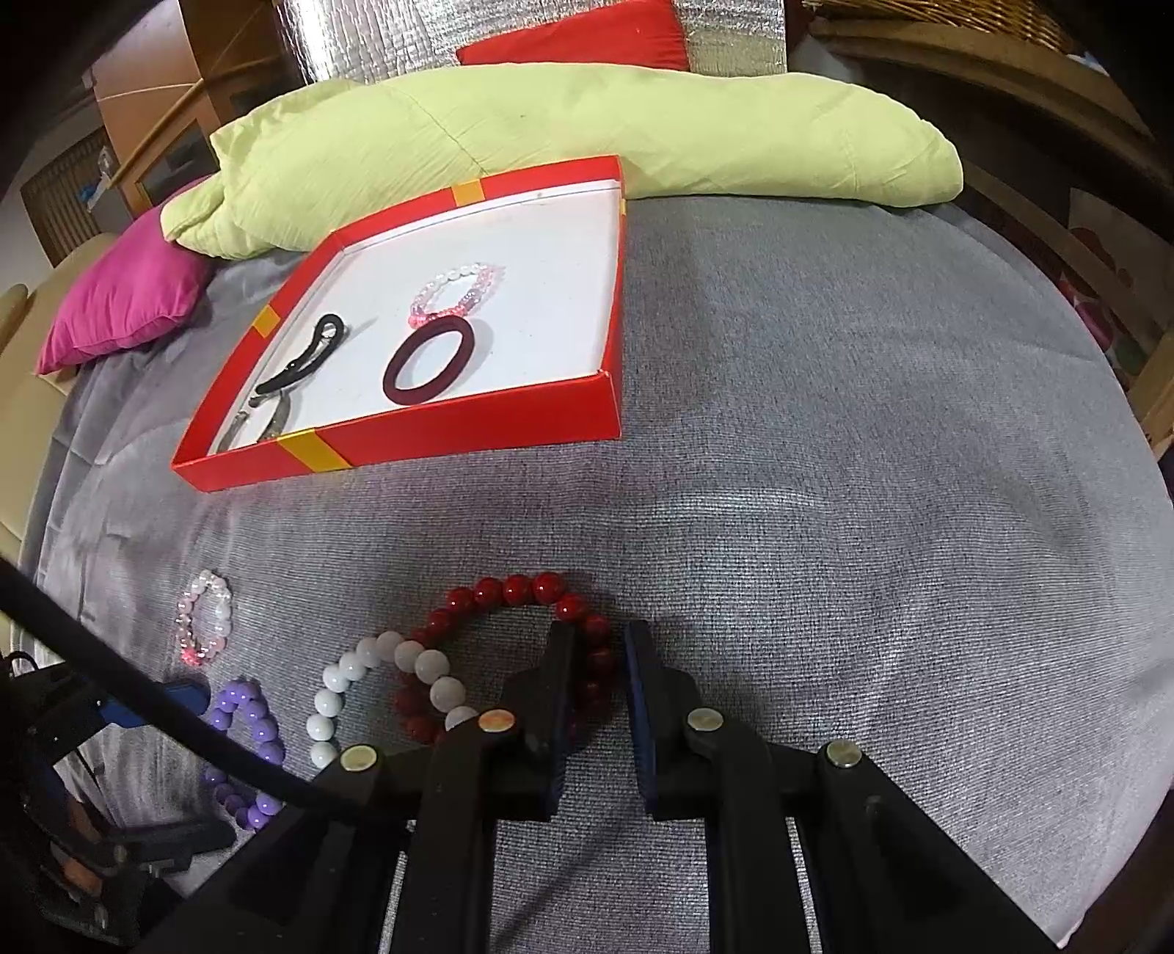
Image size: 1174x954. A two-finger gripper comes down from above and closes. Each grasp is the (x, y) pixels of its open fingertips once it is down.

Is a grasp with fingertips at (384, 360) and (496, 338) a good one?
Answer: Yes

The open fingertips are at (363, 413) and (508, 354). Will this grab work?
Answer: No

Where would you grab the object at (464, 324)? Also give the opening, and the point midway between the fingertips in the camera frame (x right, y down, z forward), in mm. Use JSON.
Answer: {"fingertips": [[374, 360], [505, 313]], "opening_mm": 73, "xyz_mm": [-79, -91, 204]}

